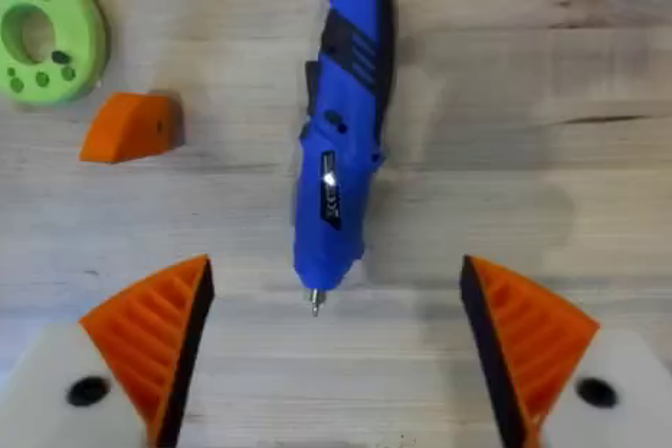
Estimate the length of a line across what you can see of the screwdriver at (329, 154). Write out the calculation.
True span: about 5.2 cm
Opposite edges: (301, 152), (381, 158)
Span in pixels = sqrt((381 - 301)^2 + (158 - 152)^2) = 80 px
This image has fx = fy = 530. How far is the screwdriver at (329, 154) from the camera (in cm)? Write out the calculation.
Depth = focal length * true span / span in pixels = 530 * 5.2 / 80 = 34.5 cm
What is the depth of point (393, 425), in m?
0.428
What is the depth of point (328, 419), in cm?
43.1
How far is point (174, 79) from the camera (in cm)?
36.7
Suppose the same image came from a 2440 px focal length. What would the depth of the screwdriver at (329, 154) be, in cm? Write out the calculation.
Depth = focal length * true span / span in pixels = 2440 * 5.2 / 80 = 158.6 cm
